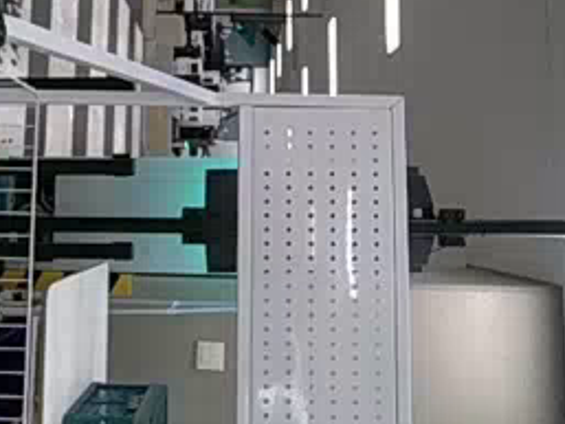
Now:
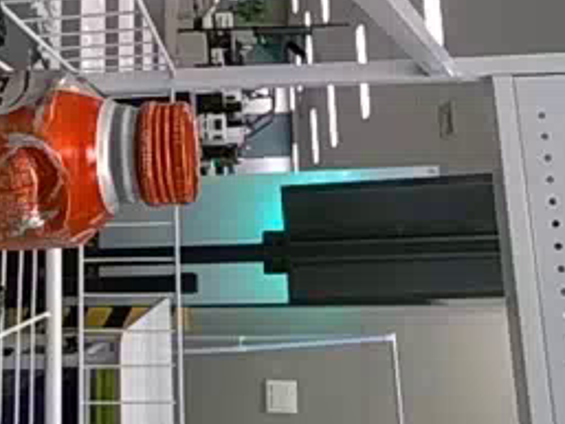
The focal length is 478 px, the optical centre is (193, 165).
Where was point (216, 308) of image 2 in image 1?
[155, 277]
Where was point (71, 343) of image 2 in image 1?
[17, 298]
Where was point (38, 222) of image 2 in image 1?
out of view
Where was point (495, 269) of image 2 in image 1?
hidden
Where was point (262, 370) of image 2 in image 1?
[193, 331]
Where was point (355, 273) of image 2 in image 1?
hidden
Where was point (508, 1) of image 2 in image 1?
[452, 8]
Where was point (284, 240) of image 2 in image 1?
[203, 216]
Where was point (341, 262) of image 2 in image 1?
hidden
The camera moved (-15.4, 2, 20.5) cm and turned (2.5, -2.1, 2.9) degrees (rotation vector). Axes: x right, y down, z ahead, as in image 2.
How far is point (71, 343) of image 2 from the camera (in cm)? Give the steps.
In image 1: (17, 298)
Lens distortion: small
With the camera's turn undone = (17, 298) rotated by (-2.5, 2.1, -2.9) degrees = (42, 327)
Shift in x = 42 - 71 = -29 px
Pixels from centre = 42 - 193 = -151 px
Depth = (focal length * move right - pixels from centre * move ahead) / shift = (478 * (-15.4) - (-151) * 20.5) / (-29) = (-7361.2 - (-3095.5)) / (-29) = -4265.7 / (-29) = 147.1 cm
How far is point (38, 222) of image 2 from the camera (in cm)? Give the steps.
In image 1: out of view, so can't triangulate
Depth ≈ 15.3 cm
